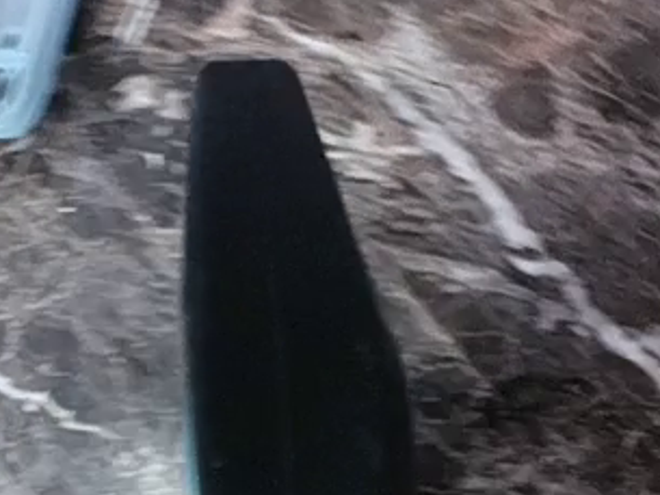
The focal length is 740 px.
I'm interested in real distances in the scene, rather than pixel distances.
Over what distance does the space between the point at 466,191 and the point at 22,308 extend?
0.463 feet

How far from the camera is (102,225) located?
20.6 centimetres

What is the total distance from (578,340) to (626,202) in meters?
0.030

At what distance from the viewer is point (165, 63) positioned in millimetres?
204

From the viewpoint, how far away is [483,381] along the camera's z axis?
0.153 meters

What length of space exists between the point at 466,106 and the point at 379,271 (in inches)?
1.65

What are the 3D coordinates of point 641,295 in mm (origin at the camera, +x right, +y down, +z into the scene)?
(63, 8, 141)

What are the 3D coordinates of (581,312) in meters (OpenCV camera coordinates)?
(0.052, 0.012, 0.146)

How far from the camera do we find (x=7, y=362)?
219 mm

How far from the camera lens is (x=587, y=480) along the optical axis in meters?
0.140

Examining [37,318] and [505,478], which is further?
[37,318]

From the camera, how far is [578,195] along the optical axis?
0.150m

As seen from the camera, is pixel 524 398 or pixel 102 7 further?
pixel 102 7

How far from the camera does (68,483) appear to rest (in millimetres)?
200

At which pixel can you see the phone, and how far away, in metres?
[282,463], 0.042 metres

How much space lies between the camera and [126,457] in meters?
0.192

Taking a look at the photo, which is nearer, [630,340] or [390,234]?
[630,340]
